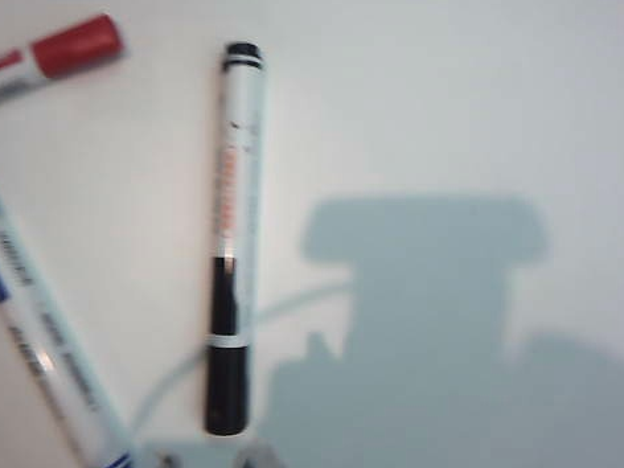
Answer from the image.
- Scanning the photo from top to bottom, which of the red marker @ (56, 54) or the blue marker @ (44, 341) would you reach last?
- The blue marker.
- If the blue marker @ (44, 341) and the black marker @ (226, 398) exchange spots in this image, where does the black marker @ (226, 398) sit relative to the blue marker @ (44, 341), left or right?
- Left.
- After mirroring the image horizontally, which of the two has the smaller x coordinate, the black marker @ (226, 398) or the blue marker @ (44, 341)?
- The black marker.
